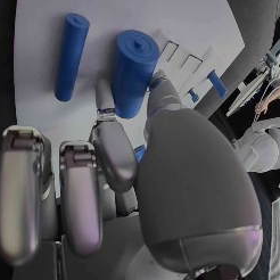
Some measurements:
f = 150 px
- What's the overall length of the thinner blue rod @ (71, 57)? A rough figure will do. Don't use digits.
- Five centimetres
